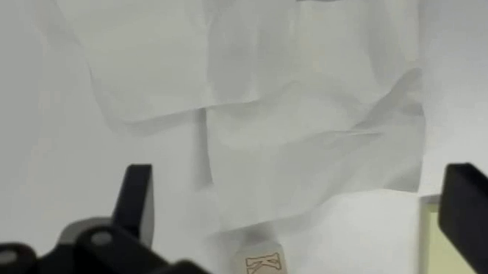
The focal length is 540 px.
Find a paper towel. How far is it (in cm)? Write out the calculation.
Position in the image: (324, 140)
Endpoints: (208, 123), (419, 92)
Apparent size = sqrt((419 - 208)^2 + (123 - 92)^2) = 213 px
True size ≈ 11.7 cm
Depth = focal length * true size / apparent size = 540 * 11.7 / 213 = 29.7 cm
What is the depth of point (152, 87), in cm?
29.7
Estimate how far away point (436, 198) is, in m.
0.32
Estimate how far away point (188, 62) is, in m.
0.29
